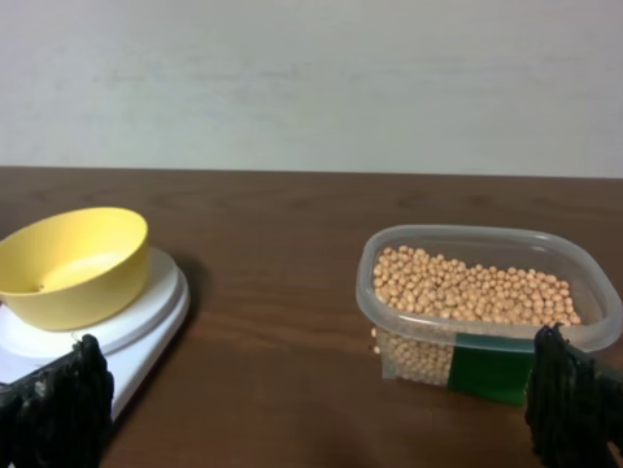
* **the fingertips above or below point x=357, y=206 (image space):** below
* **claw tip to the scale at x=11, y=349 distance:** 31.3 cm
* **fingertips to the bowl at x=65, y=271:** 33.3 cm
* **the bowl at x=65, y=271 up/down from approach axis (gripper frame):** down: 10.7 cm
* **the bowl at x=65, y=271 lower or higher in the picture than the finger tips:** higher
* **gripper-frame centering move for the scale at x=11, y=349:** left: 22.3 cm and down: 13.6 cm
